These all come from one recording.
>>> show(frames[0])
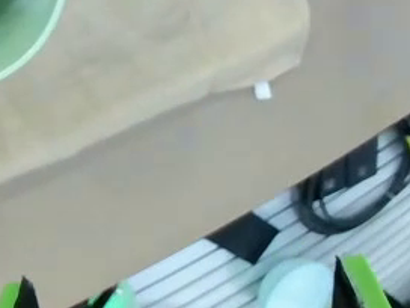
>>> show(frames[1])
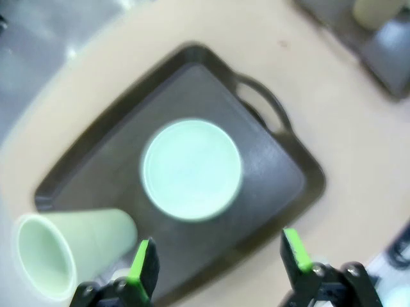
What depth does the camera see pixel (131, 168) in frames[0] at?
about 16.9 in

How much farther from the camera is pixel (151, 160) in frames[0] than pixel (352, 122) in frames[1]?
5.7 in

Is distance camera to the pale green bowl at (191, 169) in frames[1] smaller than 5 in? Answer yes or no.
no

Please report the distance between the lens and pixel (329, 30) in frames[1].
about 12.0 in

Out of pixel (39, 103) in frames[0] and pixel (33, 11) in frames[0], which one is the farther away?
pixel (39, 103) in frames[0]

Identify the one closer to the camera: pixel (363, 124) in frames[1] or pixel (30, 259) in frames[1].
pixel (30, 259) in frames[1]

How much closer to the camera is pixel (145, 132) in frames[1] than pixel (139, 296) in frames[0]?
13.5 in

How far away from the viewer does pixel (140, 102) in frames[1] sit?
about 13.1 in

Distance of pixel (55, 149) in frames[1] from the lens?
about 14.0 in

